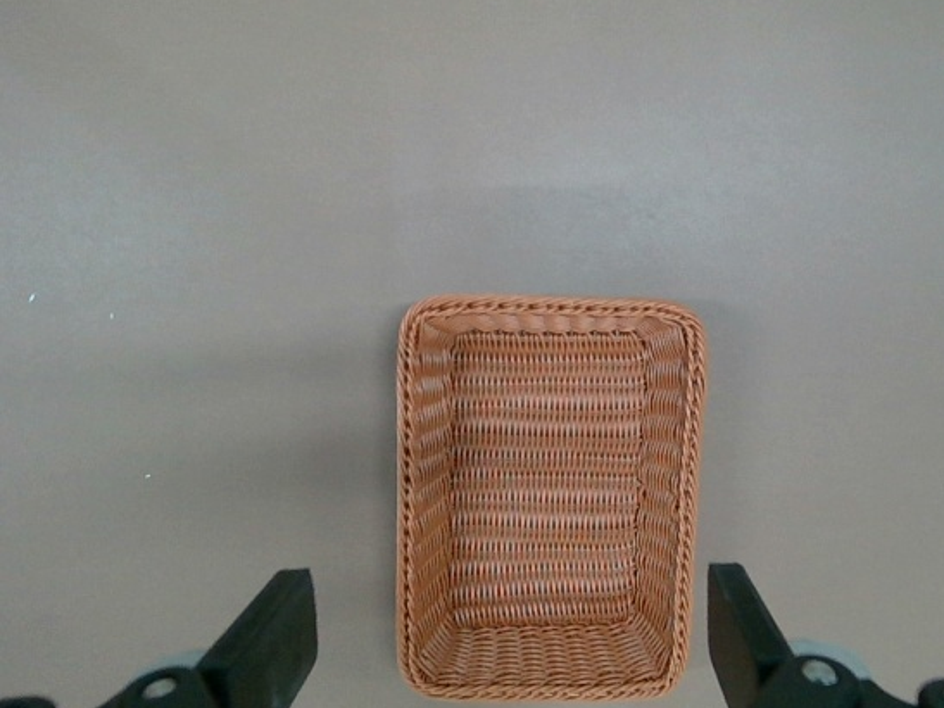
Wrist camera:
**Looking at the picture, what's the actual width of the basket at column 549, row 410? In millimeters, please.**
I'd estimate 240 mm.

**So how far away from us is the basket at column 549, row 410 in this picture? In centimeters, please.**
Roughly 59.0 cm from the viewpoint.

